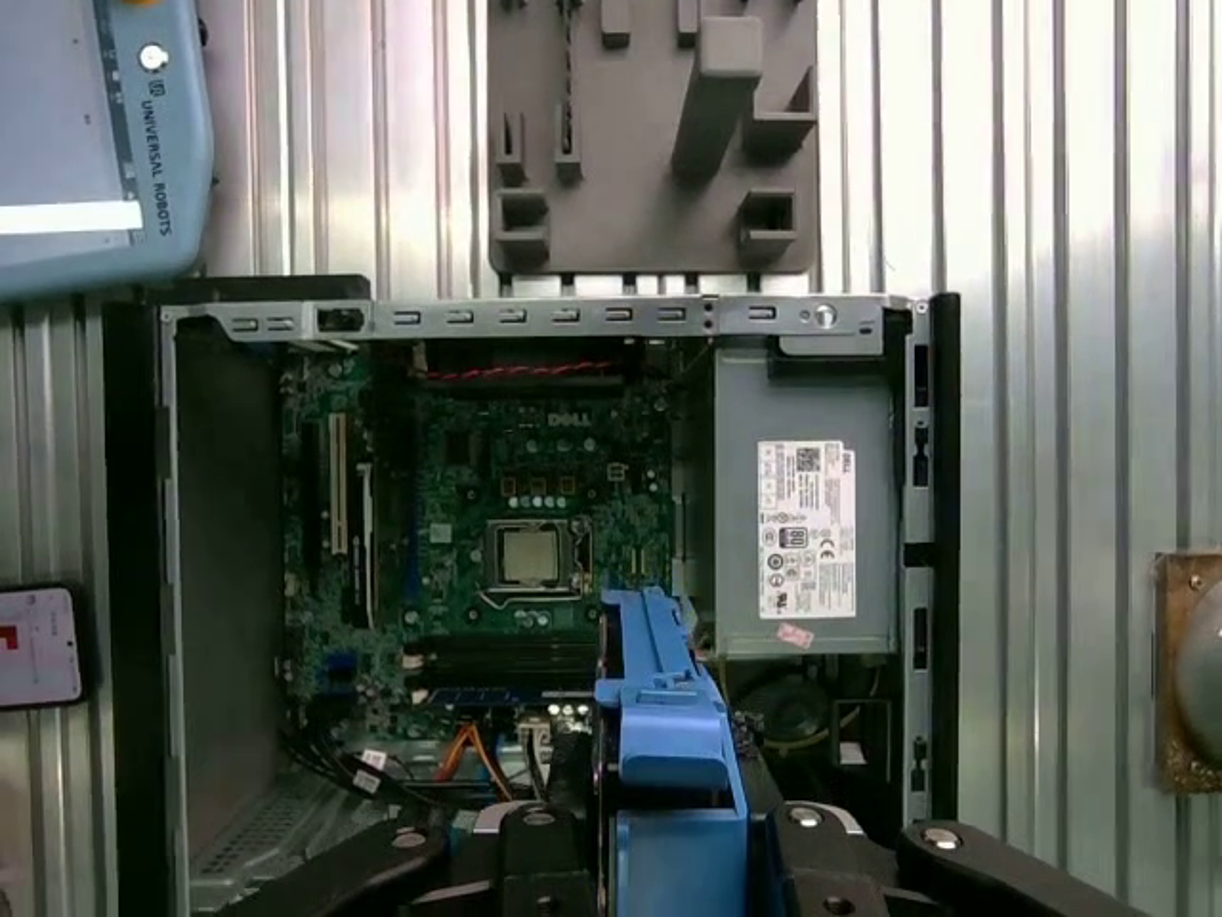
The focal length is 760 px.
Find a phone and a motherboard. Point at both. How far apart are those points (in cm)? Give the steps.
Phone: at (41, 635), depth: about 47.7 cm
Motherboard: at (468, 505), depth: about 47.0 cm
Gap in the image plane: about 28.8 cm
Depth gap = 47.7 - 47.0 = 0.7 cm
Distance = sqrt(gap in the image plane^2 + depth gap^2) = sqrt(28.8^2 + 0.7^2) = 28.8 cm
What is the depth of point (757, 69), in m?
0.337
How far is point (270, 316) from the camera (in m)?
0.313
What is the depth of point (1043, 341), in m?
0.485
